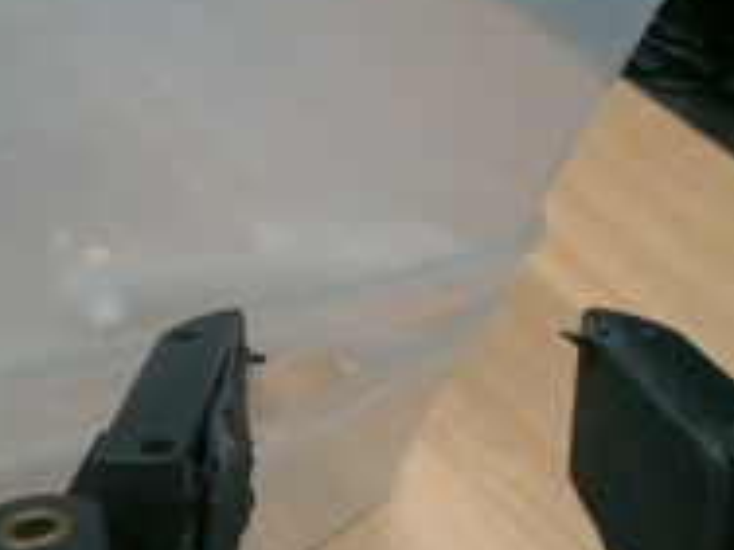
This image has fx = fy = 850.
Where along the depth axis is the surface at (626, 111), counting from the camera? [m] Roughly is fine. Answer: 0.47
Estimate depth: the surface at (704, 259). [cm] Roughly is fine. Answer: 40
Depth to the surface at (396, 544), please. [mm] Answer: 269
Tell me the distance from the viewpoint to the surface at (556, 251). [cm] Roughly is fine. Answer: 38
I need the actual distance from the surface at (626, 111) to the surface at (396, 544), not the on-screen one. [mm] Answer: 300
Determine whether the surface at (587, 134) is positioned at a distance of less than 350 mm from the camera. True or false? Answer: False
